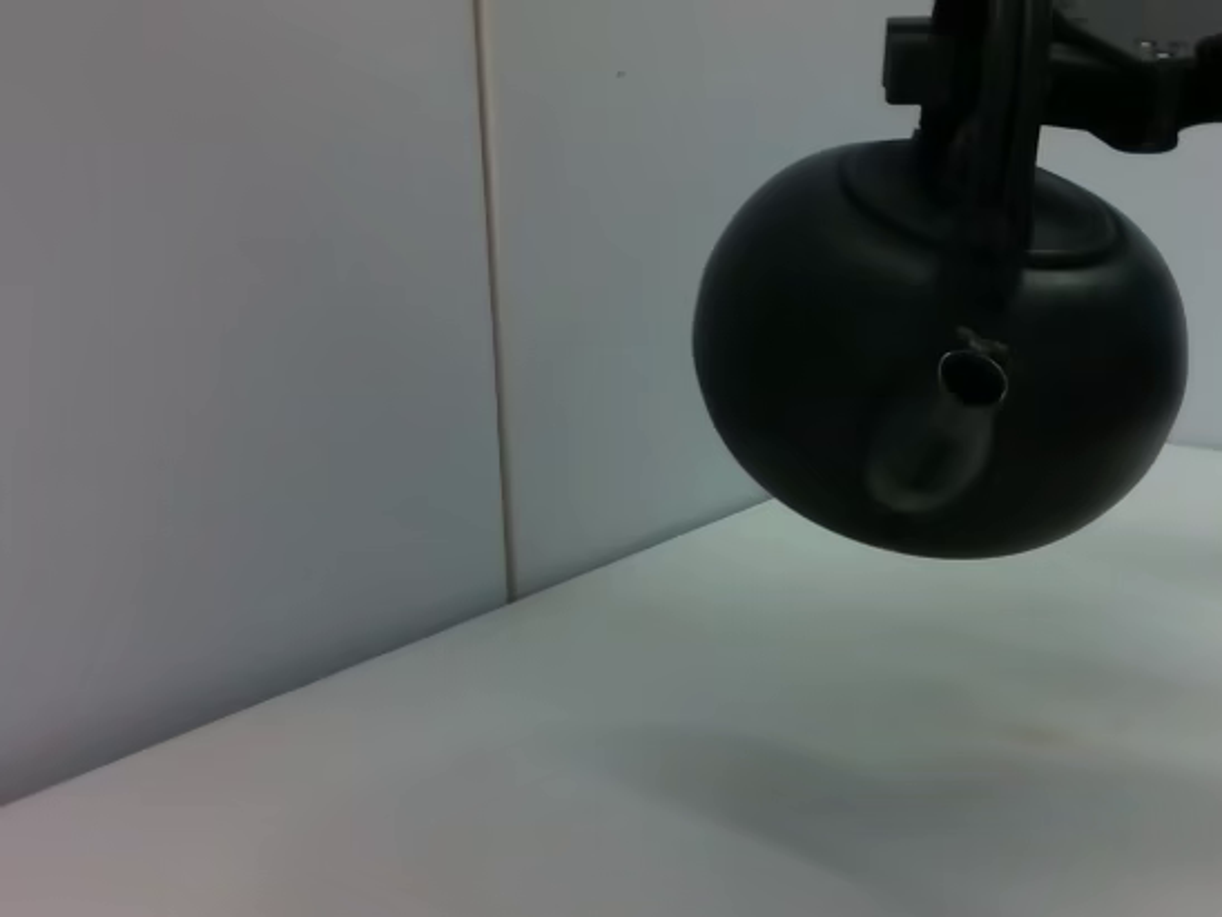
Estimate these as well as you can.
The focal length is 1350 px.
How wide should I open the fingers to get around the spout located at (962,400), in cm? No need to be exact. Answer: 2 centimetres
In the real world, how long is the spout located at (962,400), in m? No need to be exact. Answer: 0.04 metres
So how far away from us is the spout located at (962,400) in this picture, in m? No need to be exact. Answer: 0.29 metres
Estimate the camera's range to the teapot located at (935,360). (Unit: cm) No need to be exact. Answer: 29 centimetres
